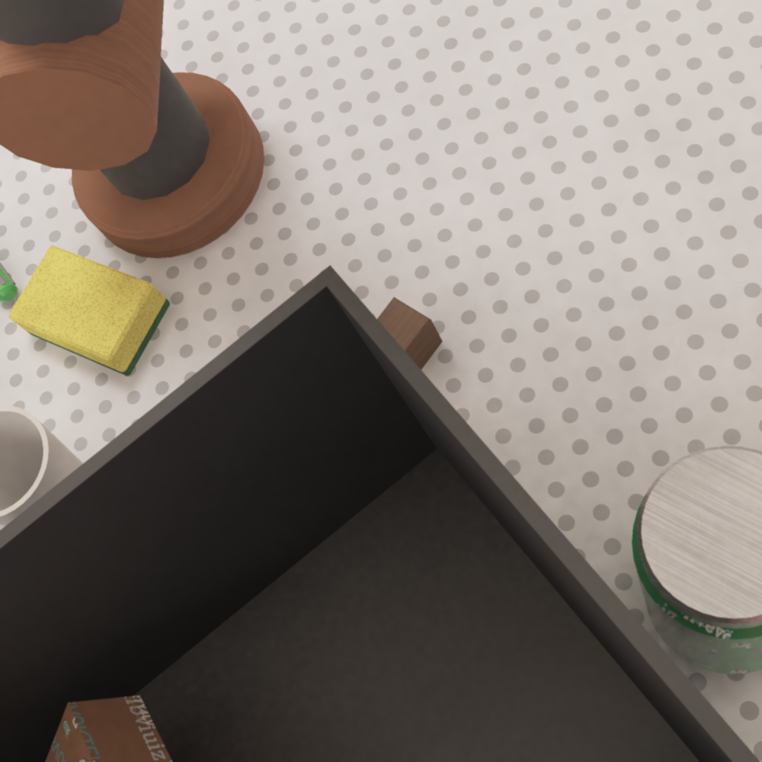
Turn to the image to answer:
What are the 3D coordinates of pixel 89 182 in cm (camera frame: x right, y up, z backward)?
(-19.4, 13.2, -78.2)

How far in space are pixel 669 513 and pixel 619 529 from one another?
0.137 m

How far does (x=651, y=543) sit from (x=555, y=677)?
0.146 meters

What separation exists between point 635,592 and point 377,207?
0.294 metres

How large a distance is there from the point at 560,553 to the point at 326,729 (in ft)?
0.883

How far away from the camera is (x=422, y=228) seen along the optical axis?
74.4cm

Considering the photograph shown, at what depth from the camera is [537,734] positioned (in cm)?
61.2

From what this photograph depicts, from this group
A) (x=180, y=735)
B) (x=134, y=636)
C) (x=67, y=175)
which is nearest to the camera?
(x=134, y=636)

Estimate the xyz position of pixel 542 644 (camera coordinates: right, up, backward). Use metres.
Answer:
(0.086, -0.140, -0.628)

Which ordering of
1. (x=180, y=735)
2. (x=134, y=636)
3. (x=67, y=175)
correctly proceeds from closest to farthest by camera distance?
(x=134, y=636), (x=180, y=735), (x=67, y=175)

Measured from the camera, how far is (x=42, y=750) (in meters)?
0.654

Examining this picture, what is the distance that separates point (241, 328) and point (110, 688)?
0.773 feet

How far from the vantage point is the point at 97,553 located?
53.4 cm

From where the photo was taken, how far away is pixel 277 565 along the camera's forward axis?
2.188 feet

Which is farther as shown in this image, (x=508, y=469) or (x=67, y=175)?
(x=67, y=175)

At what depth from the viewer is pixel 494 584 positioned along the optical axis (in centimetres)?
64.6

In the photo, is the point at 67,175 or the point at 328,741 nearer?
the point at 328,741

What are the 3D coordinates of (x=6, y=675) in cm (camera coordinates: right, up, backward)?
(-18.0, -14.2, -56.6)

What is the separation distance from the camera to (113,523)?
524mm

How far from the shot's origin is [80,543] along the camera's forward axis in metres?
0.519

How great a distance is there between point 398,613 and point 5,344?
1.101 feet

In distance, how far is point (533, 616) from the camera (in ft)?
2.081
